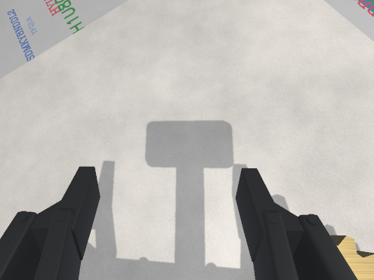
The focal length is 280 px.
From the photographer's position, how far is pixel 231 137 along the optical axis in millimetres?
172

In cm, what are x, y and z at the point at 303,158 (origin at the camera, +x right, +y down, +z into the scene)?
(6.6, 1.0, 16.3)

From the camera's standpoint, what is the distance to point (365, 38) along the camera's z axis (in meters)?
0.18

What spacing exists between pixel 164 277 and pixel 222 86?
11.9 centimetres

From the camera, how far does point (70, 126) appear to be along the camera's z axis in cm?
18.9

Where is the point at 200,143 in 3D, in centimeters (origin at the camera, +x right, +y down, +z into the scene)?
(0.8, 0.2, 17.4)

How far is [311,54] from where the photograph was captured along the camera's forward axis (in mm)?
182

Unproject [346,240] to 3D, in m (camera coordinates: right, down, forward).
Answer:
(0.070, 0.044, 0.131)

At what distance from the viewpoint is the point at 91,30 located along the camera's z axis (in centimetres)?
21.3

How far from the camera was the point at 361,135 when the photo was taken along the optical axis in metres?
0.16

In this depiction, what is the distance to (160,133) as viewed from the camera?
7.05 inches

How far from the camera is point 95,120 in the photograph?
0.617ft

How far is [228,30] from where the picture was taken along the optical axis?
196 millimetres
